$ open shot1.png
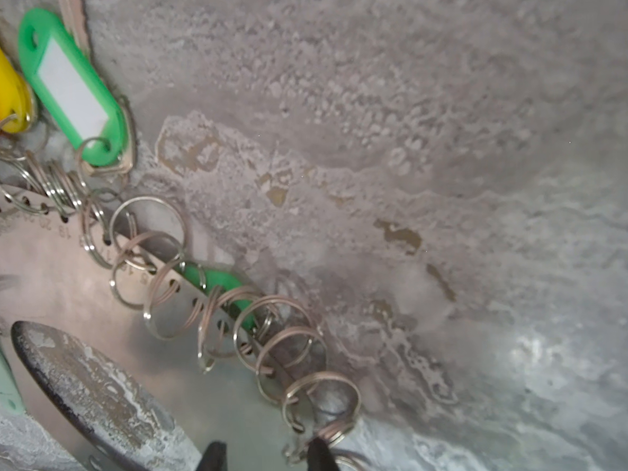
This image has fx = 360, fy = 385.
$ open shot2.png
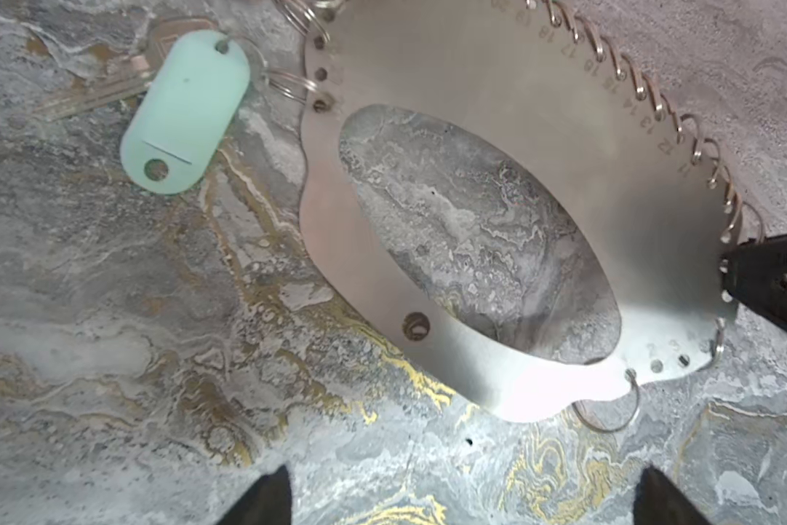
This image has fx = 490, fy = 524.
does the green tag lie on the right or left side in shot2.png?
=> left
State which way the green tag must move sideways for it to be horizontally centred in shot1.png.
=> right
